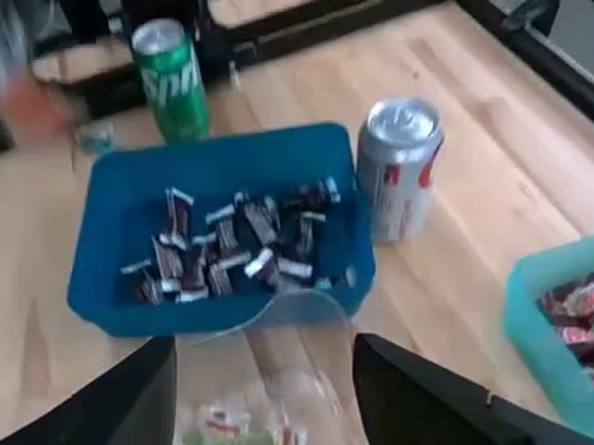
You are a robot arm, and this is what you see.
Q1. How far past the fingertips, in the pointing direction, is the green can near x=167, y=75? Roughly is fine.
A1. That'd be 17 in.

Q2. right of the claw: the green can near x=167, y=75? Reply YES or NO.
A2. NO

